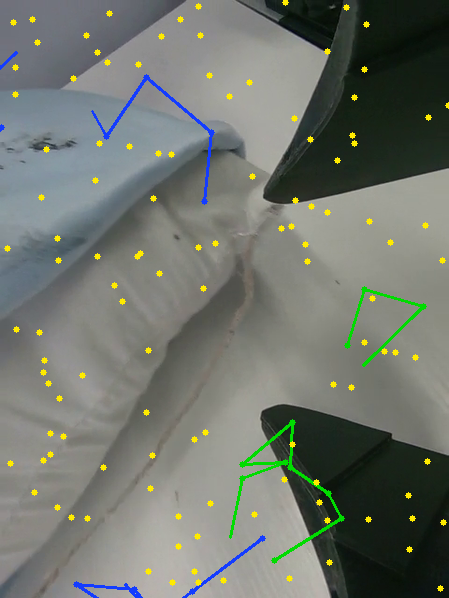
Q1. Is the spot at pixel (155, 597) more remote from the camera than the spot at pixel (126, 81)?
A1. no

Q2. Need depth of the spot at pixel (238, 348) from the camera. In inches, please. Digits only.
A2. 10

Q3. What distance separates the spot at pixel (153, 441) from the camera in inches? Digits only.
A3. 9

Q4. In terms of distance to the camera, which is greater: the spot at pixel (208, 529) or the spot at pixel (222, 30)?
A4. spot at pixel (222, 30)

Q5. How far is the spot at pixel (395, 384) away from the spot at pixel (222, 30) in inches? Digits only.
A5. 19

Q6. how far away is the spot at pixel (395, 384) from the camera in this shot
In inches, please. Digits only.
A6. 8

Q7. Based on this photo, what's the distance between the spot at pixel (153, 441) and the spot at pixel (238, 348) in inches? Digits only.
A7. 3

